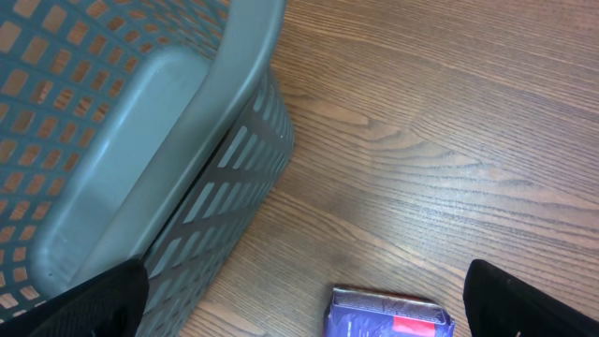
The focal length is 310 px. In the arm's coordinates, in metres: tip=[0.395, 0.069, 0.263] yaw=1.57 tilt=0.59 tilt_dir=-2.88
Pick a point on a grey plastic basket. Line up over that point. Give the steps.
Grey plastic basket: pixel (146, 130)
Where the gripper would land: (338, 222)
Gap right in the picture ≈ -0.250 m
Gap up in the picture ≈ 0.116 m
Picture right, in the arm's axes = (cos(yaw), sin(yaw)) = (cos(1.57), sin(1.57)) = (0.001, 1.000)
Picture up, in the arm's axes = (-sin(yaw), cos(yaw)) = (-1.000, 0.001)
Move = gap right × picture right + gap up × picture up = -0.250 × (0.001, 1.000) + 0.116 × (-1.000, 0.001) = (-0.116, -0.250) m
Target = tip + move = (0.395, 0.069) + (-0.116, -0.250) = (0.279, -0.181) m
Distance to move = √((-0.116)² + (-0.250)²) = 0.276 m
Lined up already (within 0.02 m)? 0.276 ≥ 0.02, so no
